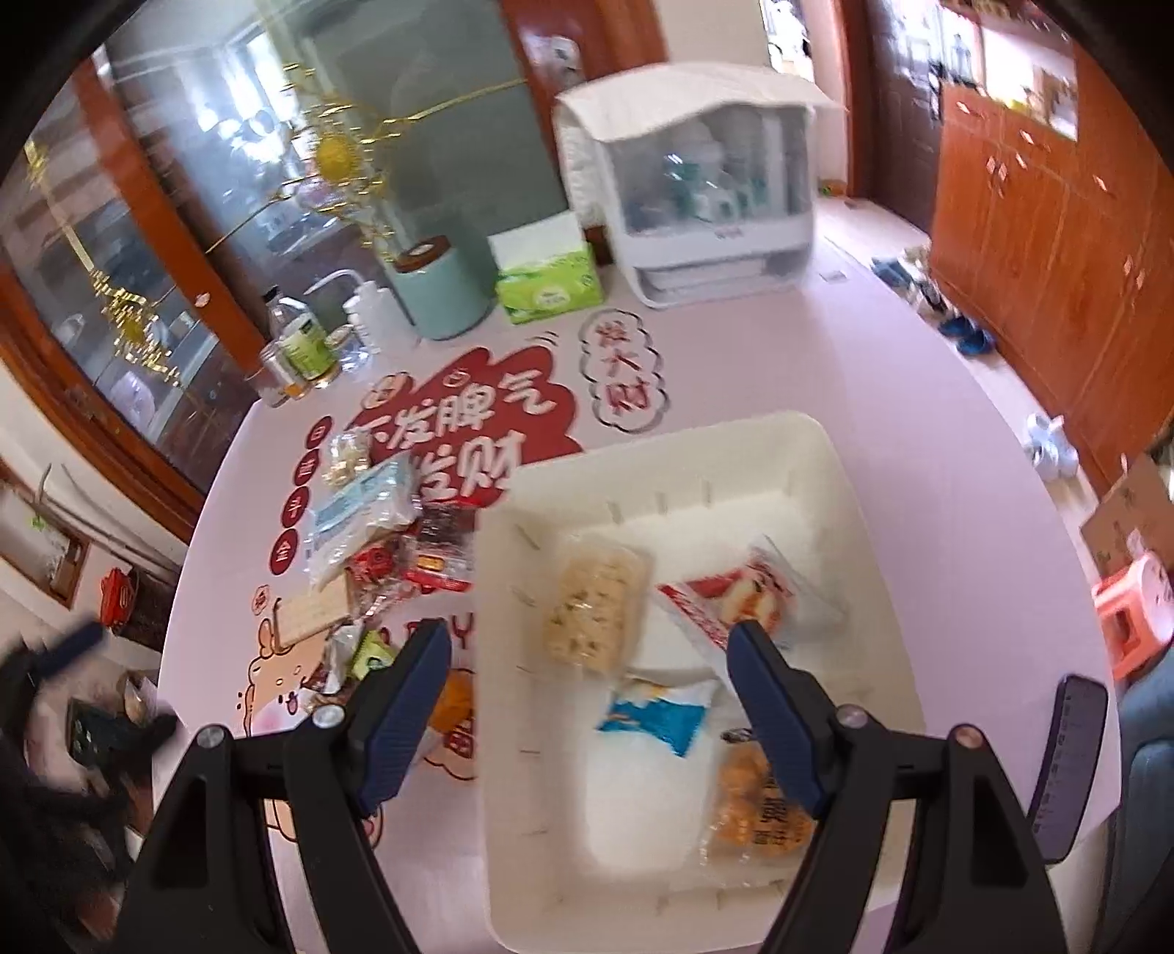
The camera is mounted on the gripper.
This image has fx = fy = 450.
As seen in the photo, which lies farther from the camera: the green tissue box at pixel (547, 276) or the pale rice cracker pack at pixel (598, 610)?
the green tissue box

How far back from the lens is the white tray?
28.9 centimetres

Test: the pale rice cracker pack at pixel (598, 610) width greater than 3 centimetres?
yes

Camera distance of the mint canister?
54.6 centimetres

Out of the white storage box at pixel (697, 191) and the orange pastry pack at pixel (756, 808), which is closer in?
the orange pastry pack

